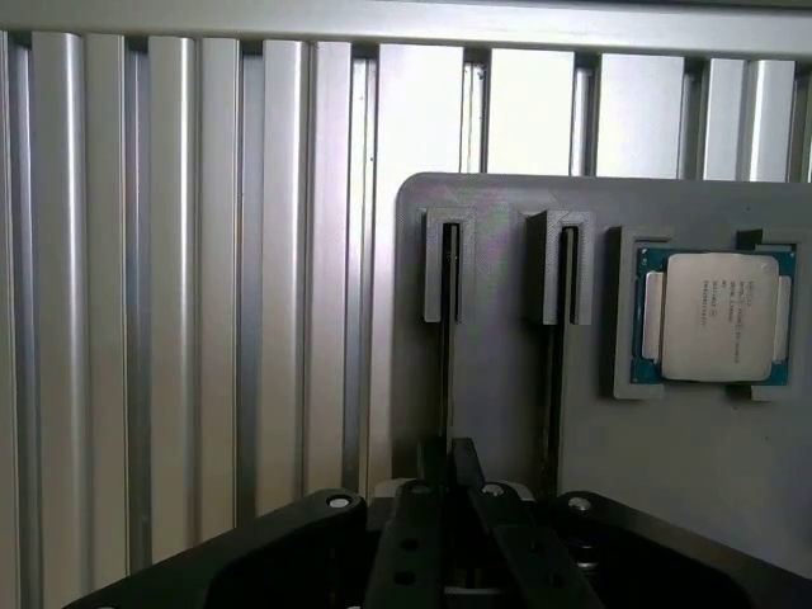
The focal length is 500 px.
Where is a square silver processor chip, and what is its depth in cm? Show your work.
Pixel: (720, 307)
Opposite edges: (716, 380), (723, 252)
Apparent size = √((723 - 716)² + (380 - 252)²) = 128 px
Real size ≈ 4.2 cm
Distance from the camera = focal length · real size / apparent size = 500 · 4.2 / 128 = 16.4 cm
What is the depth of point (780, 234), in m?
0.163
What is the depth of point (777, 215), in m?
0.173
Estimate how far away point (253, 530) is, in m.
0.091
